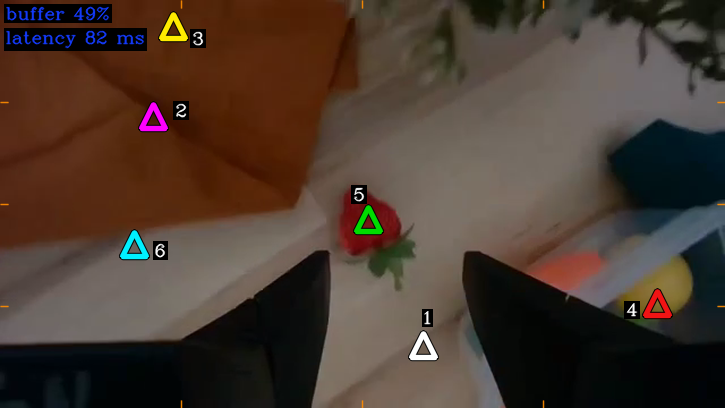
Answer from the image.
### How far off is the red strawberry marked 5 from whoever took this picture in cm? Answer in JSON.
{"value_cm": 17.6}

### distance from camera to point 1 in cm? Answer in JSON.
{"value_cm": 22.2}

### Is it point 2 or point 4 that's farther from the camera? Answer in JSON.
{"value": "point 4"}

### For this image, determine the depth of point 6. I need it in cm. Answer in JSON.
{"value_cm": 17.3}

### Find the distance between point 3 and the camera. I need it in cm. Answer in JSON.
{"value_cm": 15.5}

